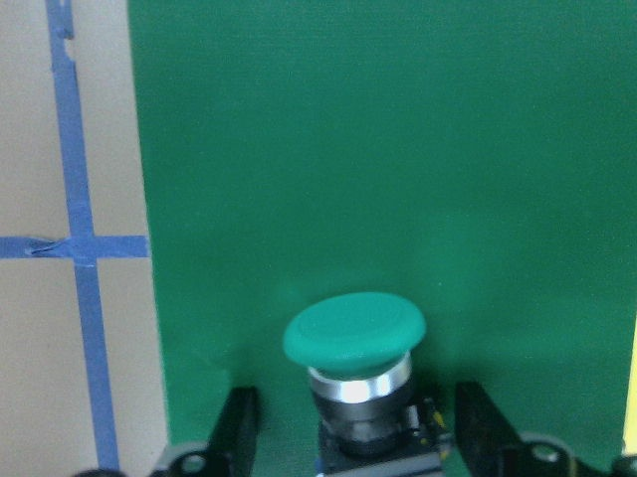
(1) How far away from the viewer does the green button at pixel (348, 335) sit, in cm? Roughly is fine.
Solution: 12
